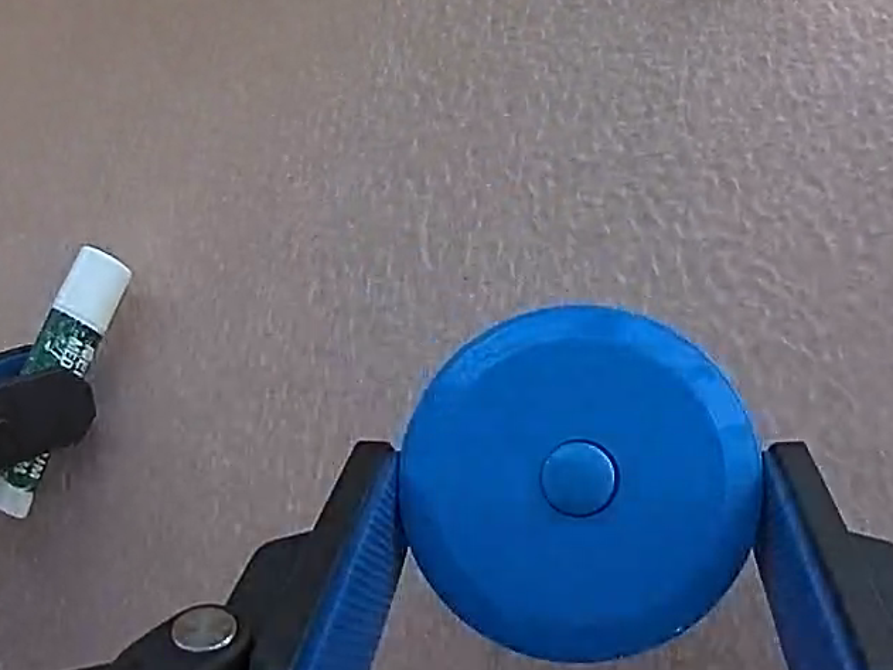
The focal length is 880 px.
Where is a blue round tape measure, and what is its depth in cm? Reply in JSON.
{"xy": [583, 459], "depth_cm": 10.9}
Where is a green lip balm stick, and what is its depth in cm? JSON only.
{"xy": [88, 301], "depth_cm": 18.9}
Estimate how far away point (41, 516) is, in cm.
18.6
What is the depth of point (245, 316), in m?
0.198
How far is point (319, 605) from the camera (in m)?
0.082
